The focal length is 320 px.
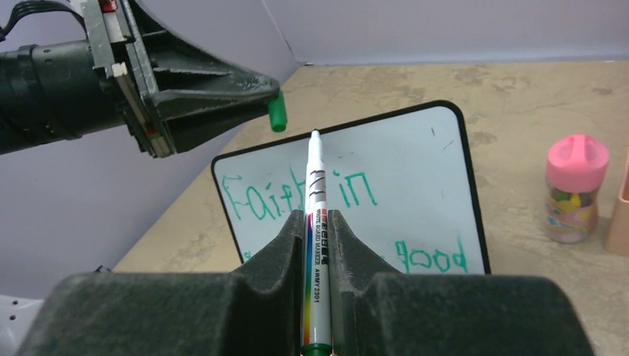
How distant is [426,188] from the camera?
0.985 feet

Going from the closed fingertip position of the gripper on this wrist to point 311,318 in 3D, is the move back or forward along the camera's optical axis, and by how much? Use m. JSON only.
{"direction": "back", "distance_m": 0.054}

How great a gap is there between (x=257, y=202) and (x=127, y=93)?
22.8 cm

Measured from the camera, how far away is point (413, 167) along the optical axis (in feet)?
0.984

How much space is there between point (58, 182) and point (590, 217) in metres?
0.832

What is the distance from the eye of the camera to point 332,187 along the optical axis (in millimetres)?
342

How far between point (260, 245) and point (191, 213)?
353 millimetres

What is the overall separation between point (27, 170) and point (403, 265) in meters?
0.682

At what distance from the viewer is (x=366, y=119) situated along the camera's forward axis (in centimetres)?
30.9

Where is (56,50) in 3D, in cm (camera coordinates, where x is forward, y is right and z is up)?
(19.0, -15.7, 7.9)

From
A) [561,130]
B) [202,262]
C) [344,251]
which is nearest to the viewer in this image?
[344,251]

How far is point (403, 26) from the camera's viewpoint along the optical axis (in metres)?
0.662

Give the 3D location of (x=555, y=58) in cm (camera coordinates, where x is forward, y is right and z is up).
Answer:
(53.9, 39.7, 21.2)

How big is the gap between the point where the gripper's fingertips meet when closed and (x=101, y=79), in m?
0.140

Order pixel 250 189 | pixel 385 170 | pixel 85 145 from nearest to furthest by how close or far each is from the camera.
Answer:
1. pixel 385 170
2. pixel 250 189
3. pixel 85 145

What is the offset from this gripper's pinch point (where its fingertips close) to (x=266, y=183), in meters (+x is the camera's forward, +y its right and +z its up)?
(0.228, -0.061, 0.015)

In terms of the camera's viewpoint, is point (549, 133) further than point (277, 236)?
Yes

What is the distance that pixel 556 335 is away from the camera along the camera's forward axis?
3.1 cm

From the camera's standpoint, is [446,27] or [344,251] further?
[446,27]

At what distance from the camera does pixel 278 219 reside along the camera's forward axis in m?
0.385

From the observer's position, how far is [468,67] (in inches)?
23.64

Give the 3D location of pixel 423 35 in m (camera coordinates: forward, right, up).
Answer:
(0.650, 0.208, 0.300)

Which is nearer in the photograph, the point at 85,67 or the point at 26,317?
the point at 85,67

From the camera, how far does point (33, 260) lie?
0.619m

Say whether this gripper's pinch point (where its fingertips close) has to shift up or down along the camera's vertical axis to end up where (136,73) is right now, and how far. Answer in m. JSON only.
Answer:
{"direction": "up", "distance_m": 0.080}

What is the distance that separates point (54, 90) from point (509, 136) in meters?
0.512

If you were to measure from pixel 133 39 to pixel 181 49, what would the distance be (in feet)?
0.099
